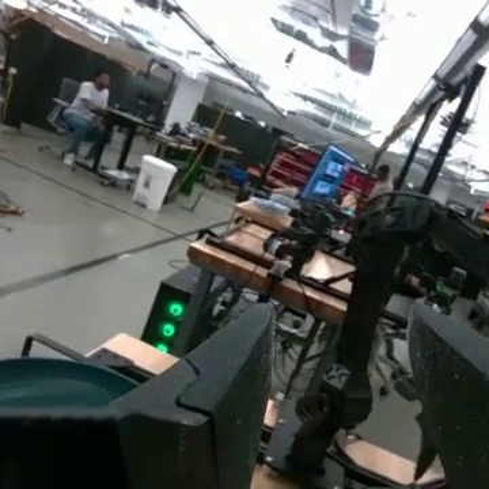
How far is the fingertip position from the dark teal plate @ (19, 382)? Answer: roughly 36.7 cm
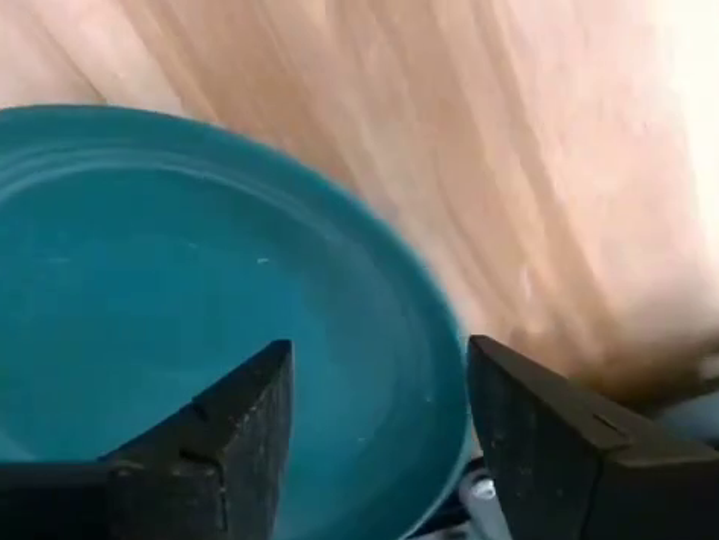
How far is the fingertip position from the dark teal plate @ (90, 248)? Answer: roughly 9.3 cm
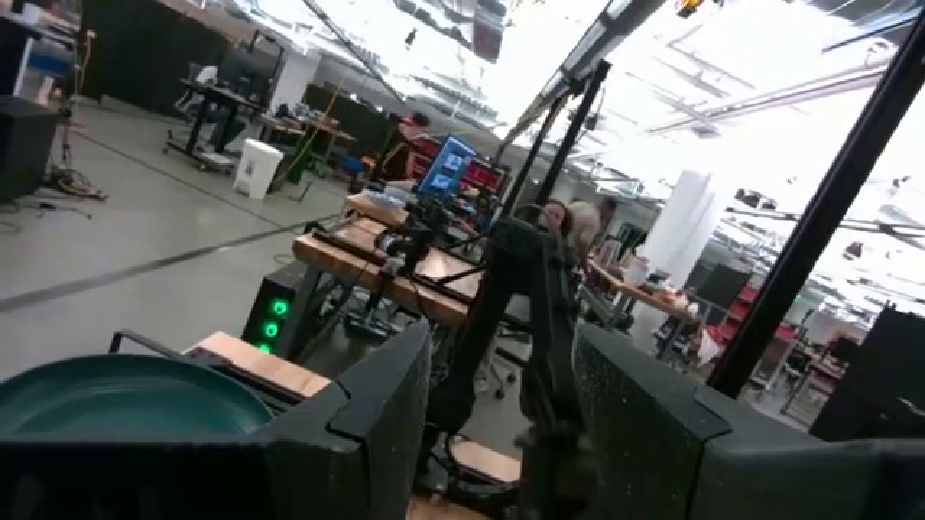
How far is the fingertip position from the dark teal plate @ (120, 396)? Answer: roughly 40.8 cm
